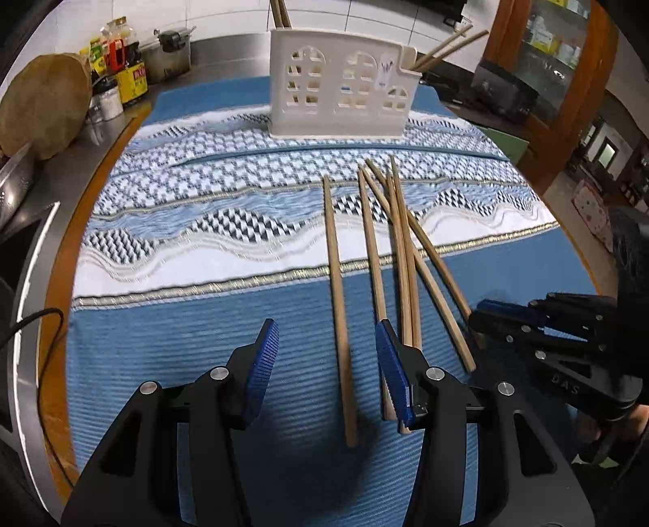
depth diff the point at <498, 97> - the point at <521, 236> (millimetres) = 472
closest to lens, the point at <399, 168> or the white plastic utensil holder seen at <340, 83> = white plastic utensil holder seen at <340, 83>
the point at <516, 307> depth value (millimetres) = 147
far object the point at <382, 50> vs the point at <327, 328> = point at <382, 50>
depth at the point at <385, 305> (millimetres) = 179
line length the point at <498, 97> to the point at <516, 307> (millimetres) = 1143
